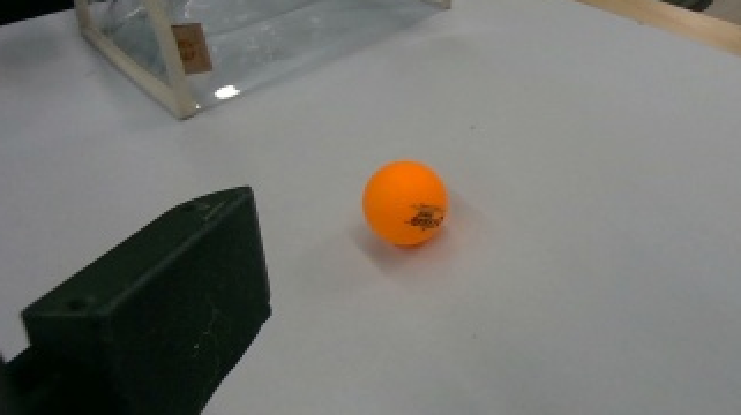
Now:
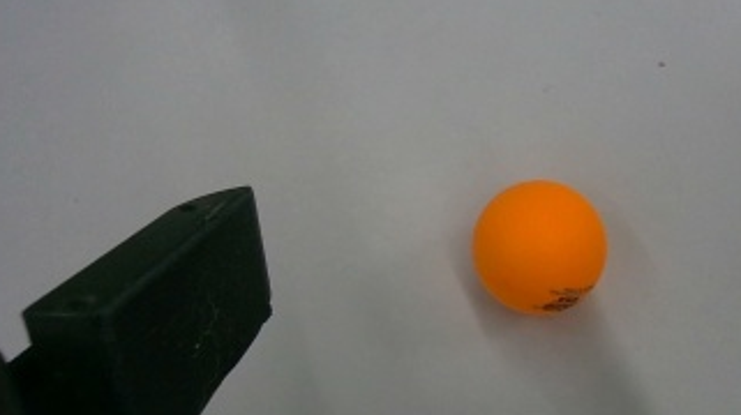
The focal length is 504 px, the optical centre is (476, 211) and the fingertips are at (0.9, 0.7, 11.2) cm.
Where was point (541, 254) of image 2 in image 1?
[402, 187]
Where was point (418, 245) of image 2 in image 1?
[329, 237]
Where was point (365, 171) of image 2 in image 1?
[286, 208]
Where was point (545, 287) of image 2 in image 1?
[407, 203]
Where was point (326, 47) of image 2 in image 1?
[252, 153]
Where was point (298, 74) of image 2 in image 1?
[233, 170]
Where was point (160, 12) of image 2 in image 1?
[126, 155]
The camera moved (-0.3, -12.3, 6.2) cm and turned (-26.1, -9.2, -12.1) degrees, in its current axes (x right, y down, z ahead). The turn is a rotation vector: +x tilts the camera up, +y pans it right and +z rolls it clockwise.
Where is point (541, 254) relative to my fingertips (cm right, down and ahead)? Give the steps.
In image 1: (402, 187)
Lens distortion: small
Without the rotation = (402, 187) rotated by (26.1, 9.2, 12.1) degrees = (514, -72)
Parallax in y = -72 - 254 = -326 px
Pixels from centre = -72 - 211 = -283 px
Depth = (focal length * move down - pixels from centre * move ahead) / parallax = (504 * (-12.3) - (-283) * 6.2) / (-326) = (-6199.2 - (-1754.6)) / (-326) = -4444.6 / (-326) = 13.6 cm
Right of the camera = (x - centre x) * depth / focal length = (541 - 476) * 13.6 / 504 = 1.8 cm
Down from the camera = (y - centre y) * depth / focal length = (254 - 211) * 13.6 / 504 = 1.2 cm
From the fingertips = (right, down, depth) - fingertips = (1.8, 1.2, 13.6) - (0.9, 0.7, 11.2) = (0.9, 0.5, 2.4) cm
Would closing now pinch that exact spot? no
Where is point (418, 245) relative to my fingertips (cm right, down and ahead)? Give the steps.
In image 1: (329, 237)
Lens distortion: small
Without the rotation = (329, 237) rotated by (26.1, 9.2, 12.1) degrees = (428, -26)
Parallax in y = -26 - 245 = -271 px
Pixels from centre = -26 - 211 = -237 px
Depth = (focal length * move down - pixels from centre * move ahead) / parallax = (504 * (-12.3) - (-237) * 6.2) / (-271) = (-6199.2 - (-1469.4)) / (-271) = -4729.8 / (-271) = 17.5 cm
Right of the camera = (x - centre x) * depth / focal length = (418 - 476) * 17.5 / 504 = -2.0 cm
Down from the camera = (y - centre y) * depth / focal length = (245 - 211) * 17.5 / 504 = 1.2 cm
From the fingertips = (right, down, depth) - fingertips = (-2.0, 1.2, 17.5) - (0.9, 0.7, 11.2) = (-2.9, 0.5, 6.3) cm
Would closing now pinch that exact spot? no
